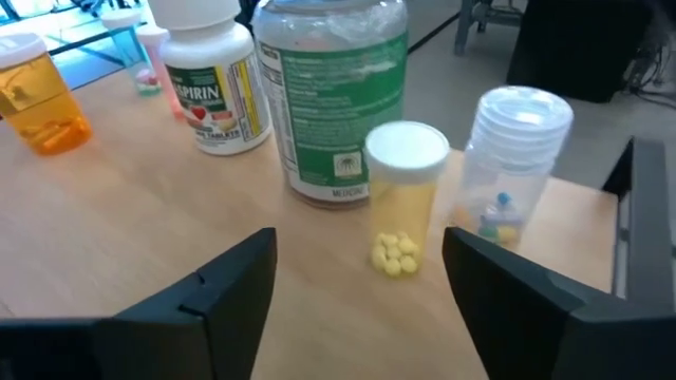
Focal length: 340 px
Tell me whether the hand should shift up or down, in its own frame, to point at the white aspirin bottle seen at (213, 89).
Up.
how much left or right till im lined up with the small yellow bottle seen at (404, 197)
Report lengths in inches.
Right: 0.5 in.
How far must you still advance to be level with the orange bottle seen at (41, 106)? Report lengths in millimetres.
118 mm.
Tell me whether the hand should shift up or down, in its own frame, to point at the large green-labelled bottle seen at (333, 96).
Up.
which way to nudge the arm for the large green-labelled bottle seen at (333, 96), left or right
Left.
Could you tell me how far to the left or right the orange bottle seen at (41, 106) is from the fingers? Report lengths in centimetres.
Left: 19.3 cm.
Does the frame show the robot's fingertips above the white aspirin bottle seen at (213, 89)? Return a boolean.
False.
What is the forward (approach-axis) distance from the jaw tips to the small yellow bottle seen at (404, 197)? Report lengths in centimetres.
1.3 cm.
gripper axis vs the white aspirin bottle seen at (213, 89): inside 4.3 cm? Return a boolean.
False
